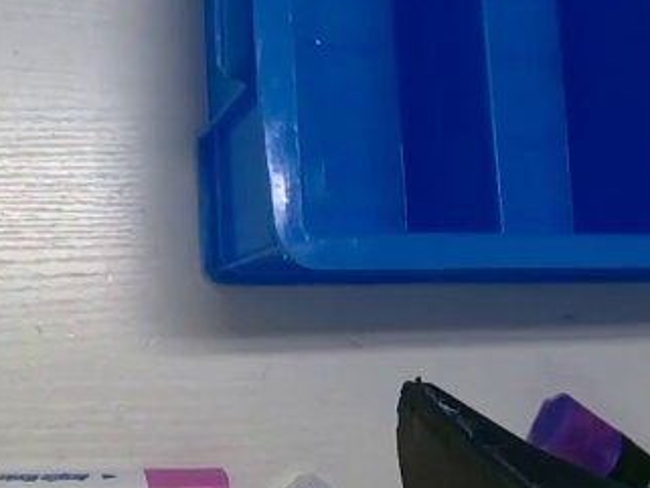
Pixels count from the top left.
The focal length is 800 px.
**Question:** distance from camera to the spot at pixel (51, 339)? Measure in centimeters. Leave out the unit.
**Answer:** 26.4

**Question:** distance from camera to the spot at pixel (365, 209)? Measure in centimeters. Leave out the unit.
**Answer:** 32.1

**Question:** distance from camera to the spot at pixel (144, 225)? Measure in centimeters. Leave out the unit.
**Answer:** 28.5

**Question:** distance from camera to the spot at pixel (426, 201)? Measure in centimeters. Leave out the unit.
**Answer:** 31.7

